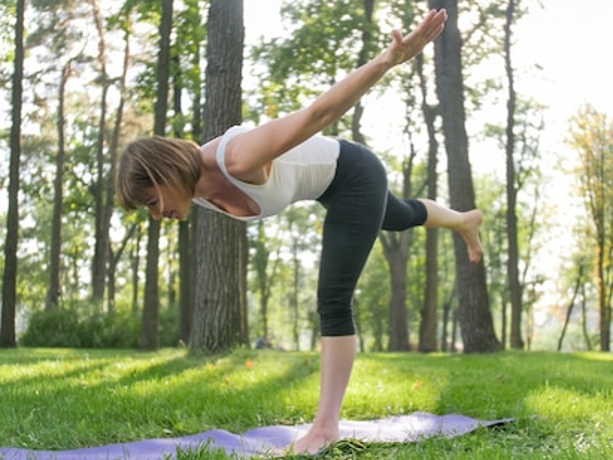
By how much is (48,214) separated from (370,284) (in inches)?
725

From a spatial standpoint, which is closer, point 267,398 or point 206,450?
point 206,450

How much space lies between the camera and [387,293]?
143 ft

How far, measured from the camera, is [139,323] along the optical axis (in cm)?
2207

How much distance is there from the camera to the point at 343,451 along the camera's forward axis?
3340 millimetres

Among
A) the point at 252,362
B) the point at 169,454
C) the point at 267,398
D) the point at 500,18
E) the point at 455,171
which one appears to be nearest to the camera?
the point at 169,454

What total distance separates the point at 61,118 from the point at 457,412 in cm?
2283

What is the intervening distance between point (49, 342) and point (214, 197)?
1950cm

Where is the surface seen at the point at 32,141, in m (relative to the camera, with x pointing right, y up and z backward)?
(-9.68, 3.13, -26.25)

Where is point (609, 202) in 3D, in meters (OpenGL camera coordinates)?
(12.38, 1.13, -29.68)

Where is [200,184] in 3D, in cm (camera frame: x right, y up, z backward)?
(-49, 21, -342)

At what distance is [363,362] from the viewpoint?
31.1ft

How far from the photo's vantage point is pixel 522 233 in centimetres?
3886

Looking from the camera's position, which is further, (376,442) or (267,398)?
(267,398)

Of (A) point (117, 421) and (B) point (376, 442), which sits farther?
(A) point (117, 421)

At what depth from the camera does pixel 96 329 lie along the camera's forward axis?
21.6m

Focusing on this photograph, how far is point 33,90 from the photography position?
25.0 m

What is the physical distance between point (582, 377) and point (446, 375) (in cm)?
143

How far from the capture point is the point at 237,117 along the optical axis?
8987 millimetres

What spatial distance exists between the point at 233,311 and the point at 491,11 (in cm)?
1291

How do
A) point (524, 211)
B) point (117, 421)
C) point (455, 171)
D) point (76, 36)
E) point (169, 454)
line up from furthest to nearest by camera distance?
point (524, 211) > point (76, 36) > point (455, 171) > point (117, 421) > point (169, 454)

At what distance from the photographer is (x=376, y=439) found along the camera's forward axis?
3.46m

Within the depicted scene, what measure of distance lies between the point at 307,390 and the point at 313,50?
41.1 feet
